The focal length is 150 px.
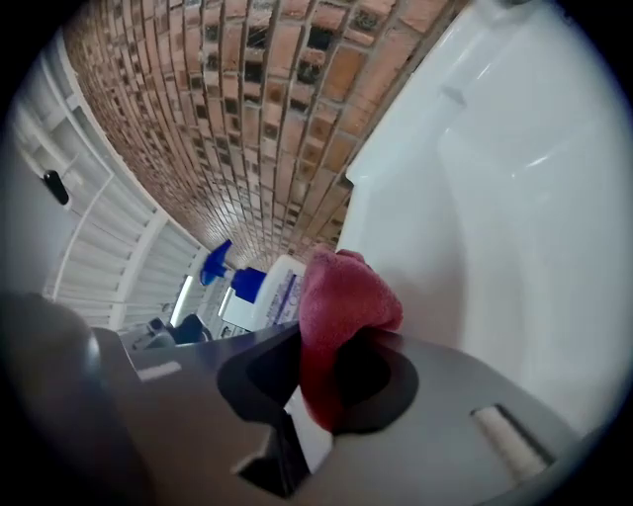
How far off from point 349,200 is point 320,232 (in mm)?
287

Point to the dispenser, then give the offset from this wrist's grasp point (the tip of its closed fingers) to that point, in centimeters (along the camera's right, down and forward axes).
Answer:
[270, 294], offset (-3.0, -1.9, 0.3)

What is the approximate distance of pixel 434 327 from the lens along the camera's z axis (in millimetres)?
95

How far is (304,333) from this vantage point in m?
0.080

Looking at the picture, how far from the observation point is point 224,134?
347 millimetres

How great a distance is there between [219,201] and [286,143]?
0.629 meters

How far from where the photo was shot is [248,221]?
2.886 ft

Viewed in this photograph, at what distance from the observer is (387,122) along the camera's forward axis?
0.220 metres

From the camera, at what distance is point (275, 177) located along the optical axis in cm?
47.7

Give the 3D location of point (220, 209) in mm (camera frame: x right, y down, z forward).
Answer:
(-633, -262, 838)

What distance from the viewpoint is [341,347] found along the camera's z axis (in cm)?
7.9

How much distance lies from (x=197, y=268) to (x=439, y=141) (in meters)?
4.828

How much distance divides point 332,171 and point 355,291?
39.6 cm

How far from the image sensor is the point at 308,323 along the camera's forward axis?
3.12 inches

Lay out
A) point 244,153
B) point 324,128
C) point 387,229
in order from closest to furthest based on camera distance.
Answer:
point 387,229 → point 324,128 → point 244,153

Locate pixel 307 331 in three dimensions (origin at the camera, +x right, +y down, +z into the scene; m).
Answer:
(-0.007, 0.047, 0.079)

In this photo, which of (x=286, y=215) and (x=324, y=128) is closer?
(x=324, y=128)

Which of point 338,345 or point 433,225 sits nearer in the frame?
point 338,345
